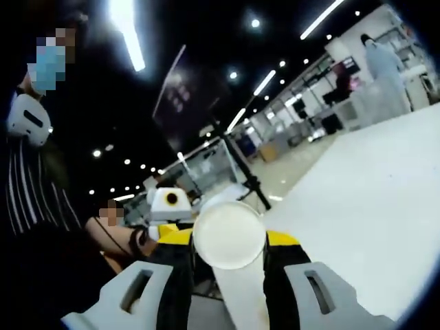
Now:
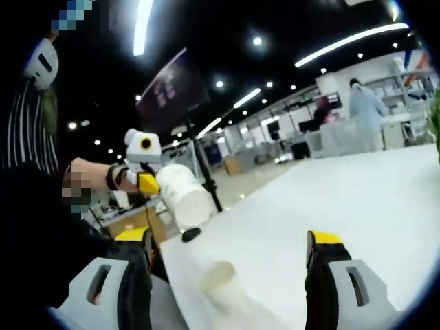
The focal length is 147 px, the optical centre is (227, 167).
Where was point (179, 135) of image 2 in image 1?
[208, 135]
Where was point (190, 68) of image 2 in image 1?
[196, 65]
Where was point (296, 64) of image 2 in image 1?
[301, 37]
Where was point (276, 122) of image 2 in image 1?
[300, 100]
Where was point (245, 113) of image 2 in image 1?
[266, 98]
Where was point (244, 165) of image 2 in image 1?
[279, 150]
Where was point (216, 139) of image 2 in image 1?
[246, 130]
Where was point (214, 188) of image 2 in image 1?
[257, 184]
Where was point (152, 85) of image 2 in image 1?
[163, 93]
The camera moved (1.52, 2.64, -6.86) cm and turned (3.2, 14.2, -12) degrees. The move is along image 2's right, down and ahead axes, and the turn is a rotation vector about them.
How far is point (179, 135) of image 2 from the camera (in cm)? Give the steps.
Match in image 1: (208, 135)
Lens distortion: small
Corrected for the turn = (208, 135) rotated by (-3.2, -14.2, 12) degrees = (176, 135)
Shift in x = 176 - 179 = -3 px, too small to triangulate
Estimated depth ~ 575.1 cm
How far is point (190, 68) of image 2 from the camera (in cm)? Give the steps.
Match in image 1: (196, 65)
Lens distortion: too large to triangulate
Estimated depth ~ 54.4 cm
